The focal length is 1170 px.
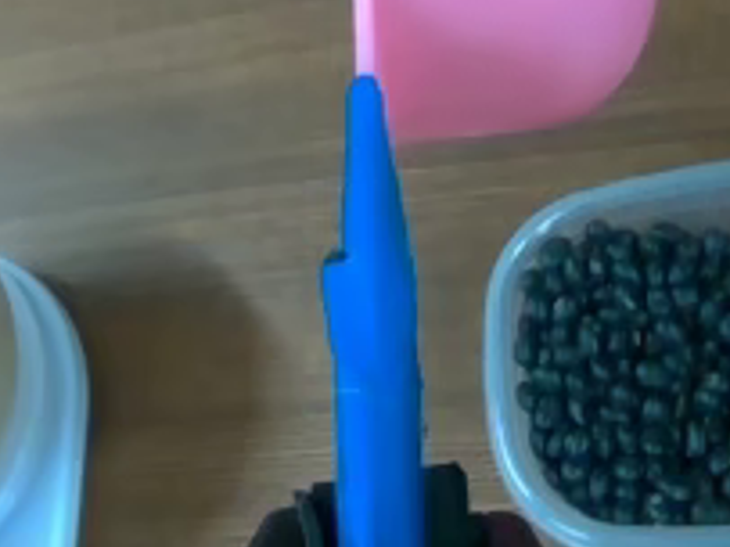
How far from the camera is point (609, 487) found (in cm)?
34.6

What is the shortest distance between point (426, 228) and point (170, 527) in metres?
0.15

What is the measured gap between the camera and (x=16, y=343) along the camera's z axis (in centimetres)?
44.3

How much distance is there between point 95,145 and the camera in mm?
535

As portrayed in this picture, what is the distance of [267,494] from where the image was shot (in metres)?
0.45

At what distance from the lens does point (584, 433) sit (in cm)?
35.2

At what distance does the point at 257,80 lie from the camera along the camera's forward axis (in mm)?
522

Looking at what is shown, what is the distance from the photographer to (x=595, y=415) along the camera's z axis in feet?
1.17

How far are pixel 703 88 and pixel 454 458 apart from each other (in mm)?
175

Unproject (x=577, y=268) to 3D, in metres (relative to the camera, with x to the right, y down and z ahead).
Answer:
(0.068, -0.002, 0.370)

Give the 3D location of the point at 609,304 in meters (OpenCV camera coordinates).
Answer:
(0.077, 0.009, 0.366)

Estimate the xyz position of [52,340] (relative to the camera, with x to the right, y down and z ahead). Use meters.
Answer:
(-0.123, 0.025, 0.472)

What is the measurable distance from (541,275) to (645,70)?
14.0 centimetres

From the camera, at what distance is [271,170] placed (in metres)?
0.50

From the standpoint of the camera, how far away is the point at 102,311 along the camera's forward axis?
50.0 centimetres

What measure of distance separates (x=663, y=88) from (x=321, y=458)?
19.8 centimetres

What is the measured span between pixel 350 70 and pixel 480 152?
0.08m
